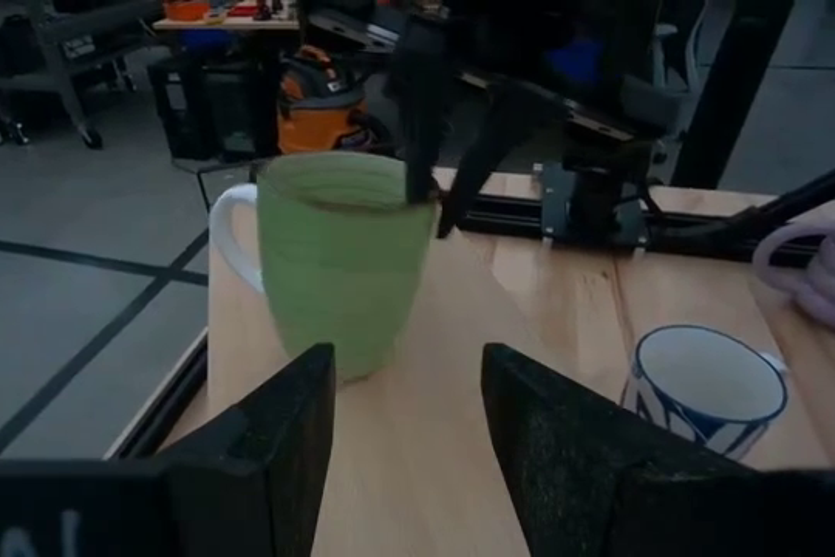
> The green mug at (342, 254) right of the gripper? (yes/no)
No.
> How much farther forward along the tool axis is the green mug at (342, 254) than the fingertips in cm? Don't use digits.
Ten centimetres.
